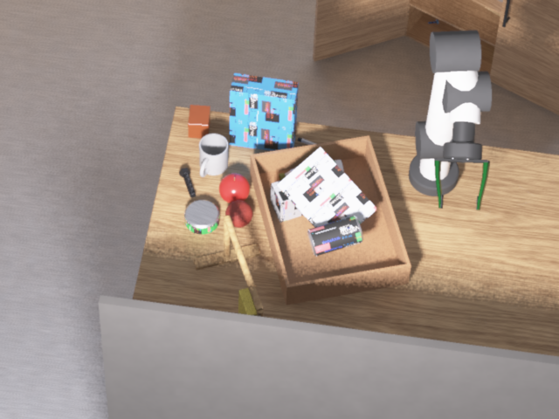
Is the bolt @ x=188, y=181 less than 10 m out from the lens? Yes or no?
Yes
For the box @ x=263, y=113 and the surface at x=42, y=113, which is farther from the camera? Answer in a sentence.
I think the surface at x=42, y=113.
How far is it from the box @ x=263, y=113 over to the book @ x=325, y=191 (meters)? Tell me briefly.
Around 0.26 m.
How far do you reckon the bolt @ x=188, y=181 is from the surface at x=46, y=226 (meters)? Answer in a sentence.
The distance is about 1.08 m.
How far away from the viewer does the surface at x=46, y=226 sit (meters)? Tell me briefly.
Estimated at 5.76 m.
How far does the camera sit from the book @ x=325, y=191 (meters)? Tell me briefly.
About 4.68 m from the camera.
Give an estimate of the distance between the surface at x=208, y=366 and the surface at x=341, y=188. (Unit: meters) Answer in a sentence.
They're about 0.63 m apart.
